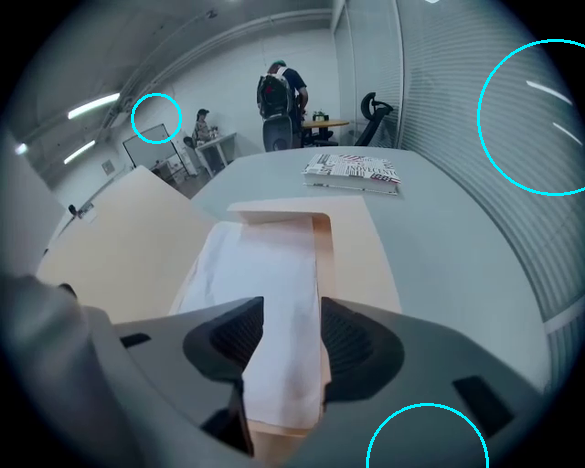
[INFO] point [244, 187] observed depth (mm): 430
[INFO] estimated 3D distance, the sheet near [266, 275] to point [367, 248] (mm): 146
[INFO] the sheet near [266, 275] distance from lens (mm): 204
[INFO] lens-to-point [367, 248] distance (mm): 142
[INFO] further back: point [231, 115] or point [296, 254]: point [231, 115]
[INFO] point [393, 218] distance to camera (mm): 245
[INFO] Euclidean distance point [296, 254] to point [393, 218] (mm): 211
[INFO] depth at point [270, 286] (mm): 192
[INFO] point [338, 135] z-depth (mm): 2296
